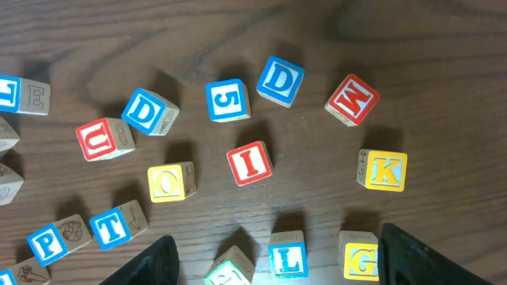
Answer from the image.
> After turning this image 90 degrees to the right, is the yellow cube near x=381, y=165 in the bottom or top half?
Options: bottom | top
bottom
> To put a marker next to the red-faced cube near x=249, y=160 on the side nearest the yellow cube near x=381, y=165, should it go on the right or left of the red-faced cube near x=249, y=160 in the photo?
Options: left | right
right
